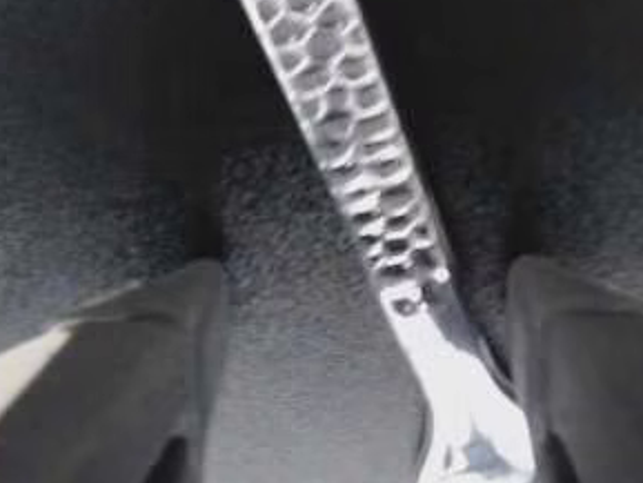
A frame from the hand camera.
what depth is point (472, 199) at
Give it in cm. around 15.1 centimeters
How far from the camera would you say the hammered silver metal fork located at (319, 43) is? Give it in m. around 0.144 meters
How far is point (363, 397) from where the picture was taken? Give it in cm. around 16.1 centimeters
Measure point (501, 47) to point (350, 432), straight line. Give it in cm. around 4.8 centimeters
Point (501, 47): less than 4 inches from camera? no
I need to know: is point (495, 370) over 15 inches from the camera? no
